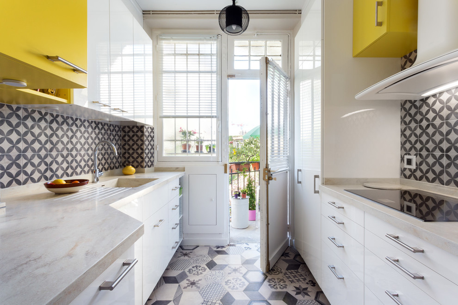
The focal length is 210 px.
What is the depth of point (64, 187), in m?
1.31
